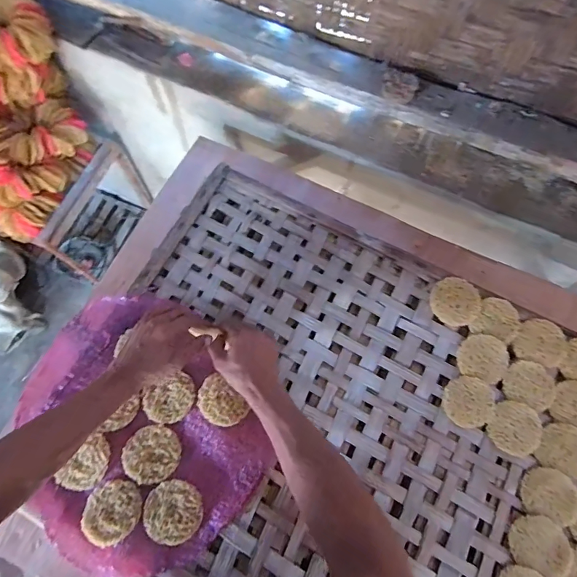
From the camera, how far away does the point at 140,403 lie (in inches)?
23.90

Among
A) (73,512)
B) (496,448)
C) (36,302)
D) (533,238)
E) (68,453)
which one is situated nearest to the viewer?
(68,453)

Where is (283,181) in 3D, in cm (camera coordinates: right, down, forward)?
(-1.1, -21.5, 81.7)

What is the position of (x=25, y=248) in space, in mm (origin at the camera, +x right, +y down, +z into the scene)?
(-875, -132, 1352)

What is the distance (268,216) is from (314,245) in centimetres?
9.9

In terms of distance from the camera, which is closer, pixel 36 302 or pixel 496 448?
pixel 496 448

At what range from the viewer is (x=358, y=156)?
796mm

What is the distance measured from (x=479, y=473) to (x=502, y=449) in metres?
0.048

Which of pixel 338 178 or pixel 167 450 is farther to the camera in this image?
pixel 338 178

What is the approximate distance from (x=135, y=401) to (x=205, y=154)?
0.497m

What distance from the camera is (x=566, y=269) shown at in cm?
78.8

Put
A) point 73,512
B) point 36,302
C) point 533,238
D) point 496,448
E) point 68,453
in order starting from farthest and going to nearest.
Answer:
point 36,302
point 533,238
point 496,448
point 73,512
point 68,453

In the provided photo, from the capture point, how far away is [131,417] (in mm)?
601

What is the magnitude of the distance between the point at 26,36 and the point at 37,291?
90.1cm

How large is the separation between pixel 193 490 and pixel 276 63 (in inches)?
28.44

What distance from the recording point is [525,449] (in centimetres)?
59.4

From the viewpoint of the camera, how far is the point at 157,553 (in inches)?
20.99

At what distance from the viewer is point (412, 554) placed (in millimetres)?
559

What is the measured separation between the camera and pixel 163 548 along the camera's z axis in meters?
0.536

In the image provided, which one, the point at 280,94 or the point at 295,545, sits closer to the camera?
the point at 295,545

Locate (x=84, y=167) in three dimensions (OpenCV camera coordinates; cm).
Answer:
(-52.7, -31.3, 104.6)

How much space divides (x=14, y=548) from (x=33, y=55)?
856mm

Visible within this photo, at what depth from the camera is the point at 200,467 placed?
1.913ft
